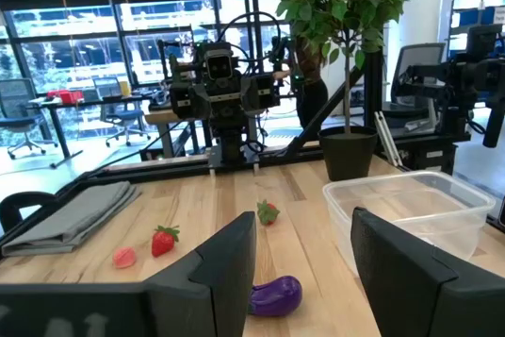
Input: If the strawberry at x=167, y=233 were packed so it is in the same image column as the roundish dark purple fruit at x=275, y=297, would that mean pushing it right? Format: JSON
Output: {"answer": "yes"}
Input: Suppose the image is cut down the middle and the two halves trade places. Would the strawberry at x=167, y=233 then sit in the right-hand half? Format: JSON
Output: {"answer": "yes"}
